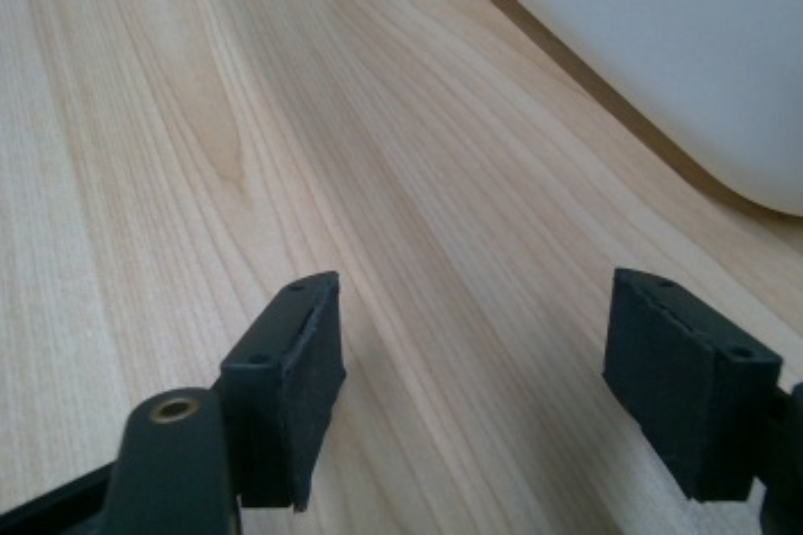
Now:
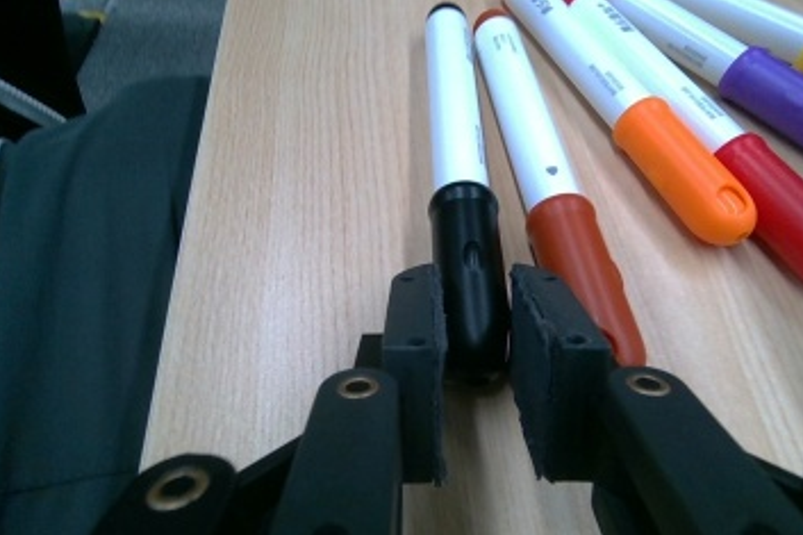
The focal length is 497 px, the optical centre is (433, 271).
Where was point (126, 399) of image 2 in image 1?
out of view
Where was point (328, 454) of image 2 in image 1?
on the gripper
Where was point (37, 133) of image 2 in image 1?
out of view
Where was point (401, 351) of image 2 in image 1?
on the gripper
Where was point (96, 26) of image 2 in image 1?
out of view
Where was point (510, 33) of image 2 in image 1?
out of view
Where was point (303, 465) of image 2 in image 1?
on the gripper
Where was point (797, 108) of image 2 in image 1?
out of view
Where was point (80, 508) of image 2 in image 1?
out of view
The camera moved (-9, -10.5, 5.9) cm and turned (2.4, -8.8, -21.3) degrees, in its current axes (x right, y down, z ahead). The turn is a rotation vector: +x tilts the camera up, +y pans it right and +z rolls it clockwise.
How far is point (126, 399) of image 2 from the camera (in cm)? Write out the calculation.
In image 1: out of view, so can't triangulate
Estimated depth ≈ 17.2 cm
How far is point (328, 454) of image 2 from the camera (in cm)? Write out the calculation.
In image 1: it moves with the camera, so can't triangulate
Estimated depth ≈ 5.7 cm
